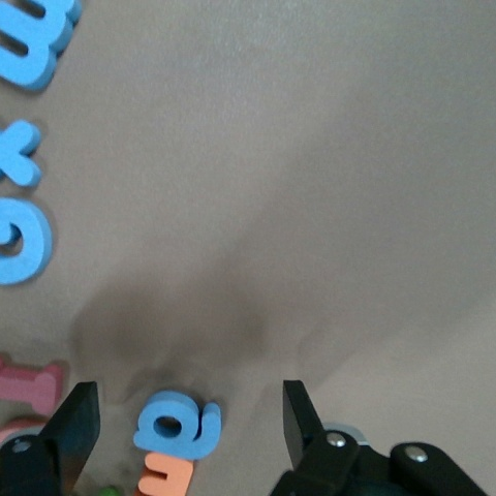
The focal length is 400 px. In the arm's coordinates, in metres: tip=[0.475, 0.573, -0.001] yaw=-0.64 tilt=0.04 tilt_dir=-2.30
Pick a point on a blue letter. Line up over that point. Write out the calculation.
Blue letter: pixel (178, 426)
Where the gripper would land: (189, 395)
Gap right in the picture ≈ -0.005 m
Gap up in the picture ≈ -0.015 m
Picture right, in the arm's axes = (cos(yaw), sin(yaw)) = (cos(-0.64), sin(-0.64)) = (0.802, -0.597)
Picture up, in the arm's axes = (-sin(yaw), cos(yaw)) = (0.597, 0.802)
Move = gap right * picture right + gap up * picture up = -0.005 * (0.802, -0.597) + (-0.015) * (0.597, 0.802) = (-0.013, -0.009) m
Goal = tip + move = (0.475, 0.573) + (-0.013, -0.009) = (0.462, 0.564) m
Length of the move = sqrt((-0.013)^2 + (-0.009)^2) = 0.016 m
Already lined up (within 0.02 m)? 0.016 < 0.02, so yes
